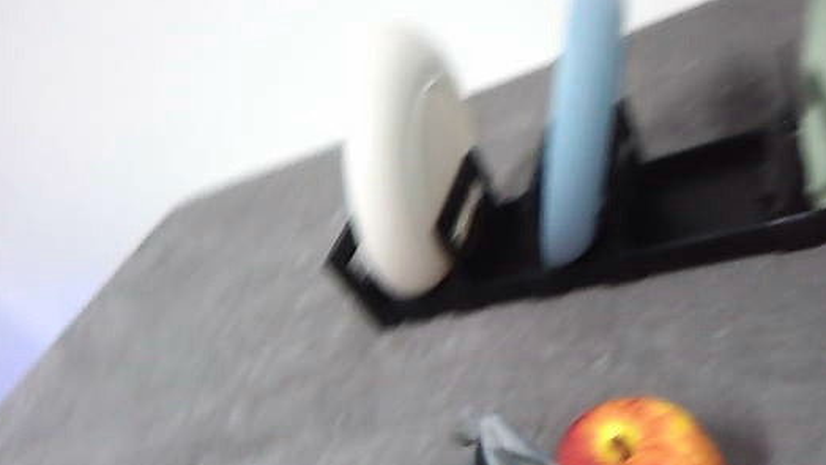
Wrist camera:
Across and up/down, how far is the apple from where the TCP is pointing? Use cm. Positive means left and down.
-6.6, +9.9
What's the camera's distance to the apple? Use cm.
30.0
